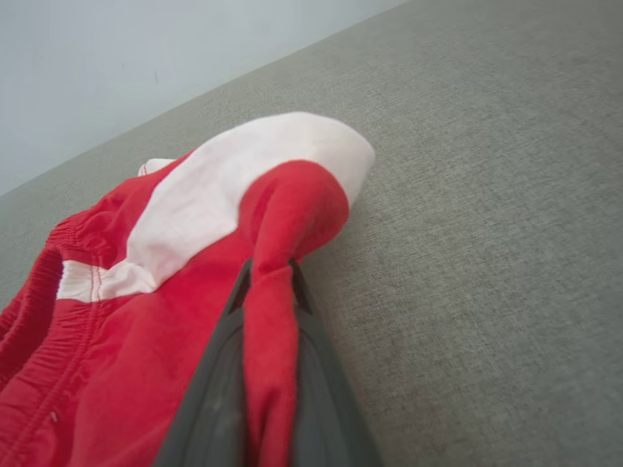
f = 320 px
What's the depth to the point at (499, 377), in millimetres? 104 mm
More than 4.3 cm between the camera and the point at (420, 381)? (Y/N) Y
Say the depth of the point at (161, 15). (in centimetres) 42.0 cm
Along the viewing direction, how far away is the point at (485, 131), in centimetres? 17.1 cm
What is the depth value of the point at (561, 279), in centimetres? 11.8 cm
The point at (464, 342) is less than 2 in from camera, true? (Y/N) N
